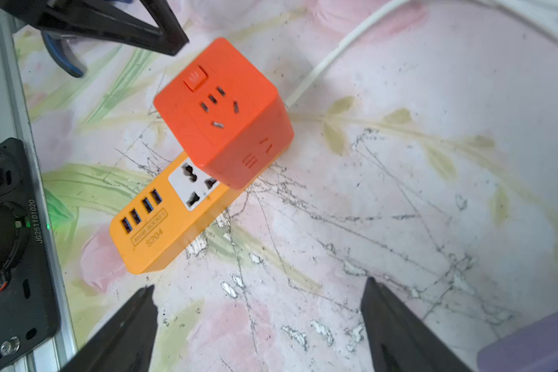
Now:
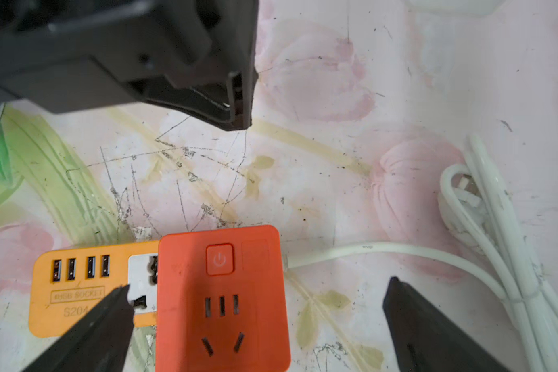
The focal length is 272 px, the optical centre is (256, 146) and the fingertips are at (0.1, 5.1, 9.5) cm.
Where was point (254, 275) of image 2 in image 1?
[223, 67]
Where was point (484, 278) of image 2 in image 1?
out of view
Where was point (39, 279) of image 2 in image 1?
[118, 238]
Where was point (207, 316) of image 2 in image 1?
[207, 111]
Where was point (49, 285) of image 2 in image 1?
[127, 237]
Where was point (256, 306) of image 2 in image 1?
[236, 82]
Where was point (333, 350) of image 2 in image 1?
[366, 137]
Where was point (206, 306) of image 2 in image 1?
[202, 106]
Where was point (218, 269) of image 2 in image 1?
[196, 81]
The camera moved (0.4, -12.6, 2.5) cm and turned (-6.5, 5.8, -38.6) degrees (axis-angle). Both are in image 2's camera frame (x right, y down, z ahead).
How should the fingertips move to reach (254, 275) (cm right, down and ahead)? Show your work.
Match in image 1: (223, 67)
Lens distortion: small
With the camera's turn undone = (223, 67) rotated by (6.5, -5.8, 38.6) degrees = (265, 21)
Shift in y = 21 − 275 = -254 px
Pixels from centre = 21 − 146 = -125 px
Depth = (focal length × move down − pixels from centre × move ahead) / shift = (272 × (-12.6) − (-125) × 2.5) / (-254) = (-3427.2 − (-312.5)) / (-254) = -3114.7 / (-254) = 12.3 cm
Right of the camera ≈ -0.1 cm
Down from the camera ≈ 5.4 cm
From the fingertips = (right, down, depth) − fingertips = (-0.1, 5.4, 12.3) − (0.1, 5.1, 9.5) = (-0.2, 0.3, 2.8) cm
Is that point where the fingertips would close? no
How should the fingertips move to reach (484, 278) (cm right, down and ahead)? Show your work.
Match in image 1: out of view, so can't triangulate
Depth by eye ≈ 21.7 cm
Right of the camera ≈ 18.2 cm
Down from the camera ≈ 9.9 cm
From the fingertips = (right, down, depth) − fingertips = (18.2, 9.9, 21.7) − (0.1, 5.1, 9.5) = (18.1, 4.8, 12.2) cm
Is that point where the fingertips would close? no
